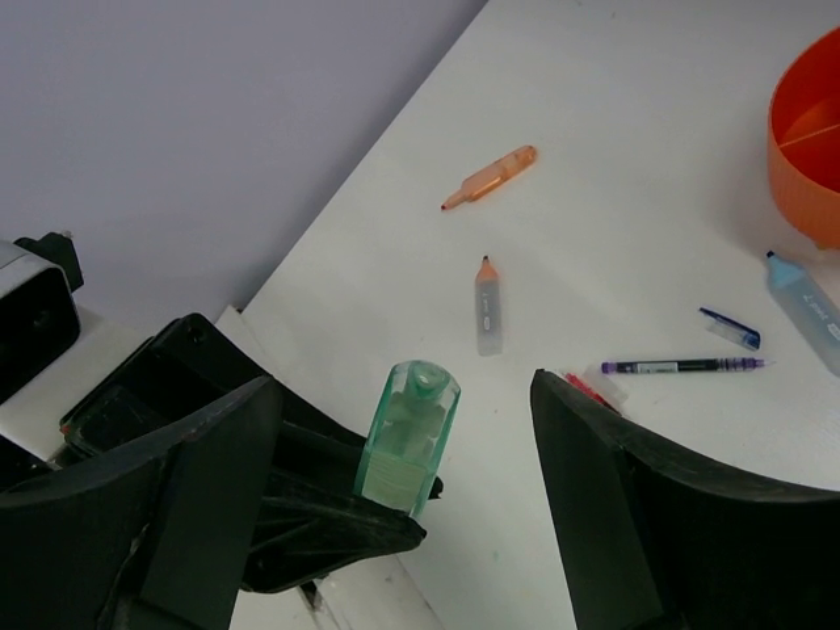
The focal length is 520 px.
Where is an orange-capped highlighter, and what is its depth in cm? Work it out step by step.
Location: (517, 160)
Edges: (441, 208), (534, 150)
Span in pixels = sqrt((534 - 441)^2 + (208 - 150)^2) = 110 px
Physical span: about 11.6 cm
Distance = focal length * physical span / span in pixels = 520 * 11.6 / 110 = 54.8 cm
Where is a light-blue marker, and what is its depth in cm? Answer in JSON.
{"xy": [797, 294], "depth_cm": 37.2}
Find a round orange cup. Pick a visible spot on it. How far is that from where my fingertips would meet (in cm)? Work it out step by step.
Where the fingertips would meet: at (404, 386), depth: about 14.9 cm
Round orange cup: at (803, 138), depth: about 32.5 cm
Ahead = object depth - fingertip depth = 32.5 - 14.9 = 17.6 cm
Right of the fingertips: about 24.7 cm
Down from the fingertips: about -13.3 cm
Straight-line distance = sqrt(ahead^2 + right^2 + down^2) = sqrt(17.6^2 + 24.7^2 + (-13.3)^2) = 33.1 cm
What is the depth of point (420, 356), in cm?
53.5
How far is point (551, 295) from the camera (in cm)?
48.2
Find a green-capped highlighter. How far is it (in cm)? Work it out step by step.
Location: (415, 412)
Edges: (373, 423), (444, 447)
Span in pixels = sqrt((444 - 373)^2 + (447 - 423)^2) = 75 px
Physical span: about 2.4 cm
Distance = focal length * physical span / span in pixels = 520 * 2.4 / 75 = 16.6 cm
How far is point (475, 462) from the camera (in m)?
0.47
